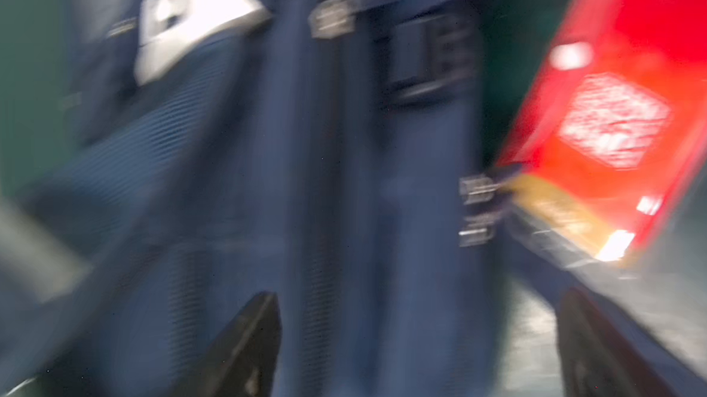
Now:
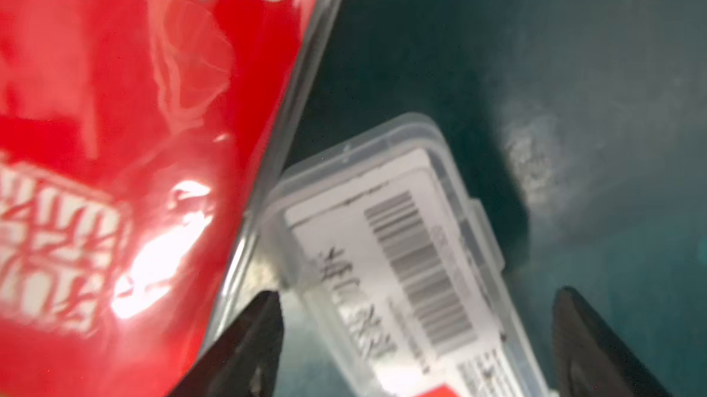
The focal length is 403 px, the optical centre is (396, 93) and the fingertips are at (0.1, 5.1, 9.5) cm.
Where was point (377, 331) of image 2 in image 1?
out of view
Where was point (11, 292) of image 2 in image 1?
[591, 142]
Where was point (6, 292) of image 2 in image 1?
[588, 142]
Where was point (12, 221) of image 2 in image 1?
[602, 109]
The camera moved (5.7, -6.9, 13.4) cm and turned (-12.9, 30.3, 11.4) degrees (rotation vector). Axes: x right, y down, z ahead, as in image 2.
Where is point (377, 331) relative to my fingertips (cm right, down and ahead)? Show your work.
Same point in image 1: out of view, so can't triangulate
Estimated depth ~ 9.4 cm
Right of the camera ~ -0.5 cm
Down from the camera ~ 5.2 cm
Offset = (right, down, depth) - fingertips = (-0.5, 5.2, 9.4) - (0.1, 5.1, 9.5) = (-0.6, 0.1, -0.1) cm
Between the fingers? yes
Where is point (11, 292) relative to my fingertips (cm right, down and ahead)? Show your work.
Same point in image 1: (591, 142)
Lens distortion: small
Without the rotation = (591, 142) rotated by (12.9, -30.3, -11.4) degrees = (362, 34)
Parallax in x = 362 - 11 = 351 px
Pixels from centre = 362 - 396 = -34 px
Depth = (focal length * move right - pixels from centre * move ahead) / parallax = (403 * 5.7 - (-34) * 13.4) / 351 = (2297.1 - (-455.6)) / 351 = 2752.7 / 351 = 7.8 cm
Right of the camera ~ -7.5 cm
Down from the camera ~ 3.7 cm
Offset = (right, down, depth) - fingertips = (-7.5, 3.7, 7.8) - (0.1, 5.1, 9.5) = (-7.6, -1.4, -1.7) cm
Between the fingers? no
